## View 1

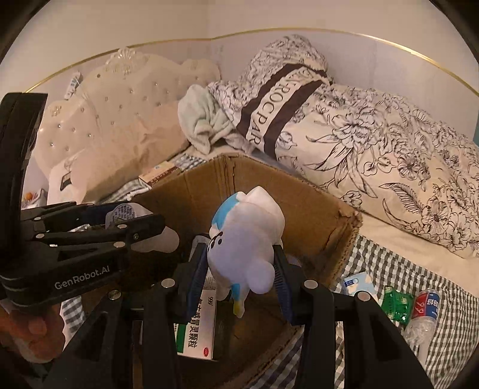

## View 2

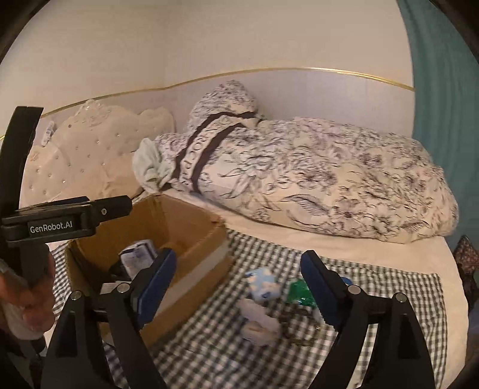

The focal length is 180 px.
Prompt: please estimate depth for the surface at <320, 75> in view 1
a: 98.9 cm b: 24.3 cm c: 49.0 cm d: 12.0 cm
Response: c

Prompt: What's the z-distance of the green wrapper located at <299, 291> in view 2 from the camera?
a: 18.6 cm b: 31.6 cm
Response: b

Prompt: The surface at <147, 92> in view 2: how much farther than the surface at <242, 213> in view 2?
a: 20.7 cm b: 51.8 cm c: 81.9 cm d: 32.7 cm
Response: c

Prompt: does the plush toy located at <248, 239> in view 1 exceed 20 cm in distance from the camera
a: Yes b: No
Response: b

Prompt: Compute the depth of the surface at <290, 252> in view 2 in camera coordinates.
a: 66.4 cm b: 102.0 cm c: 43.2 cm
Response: c

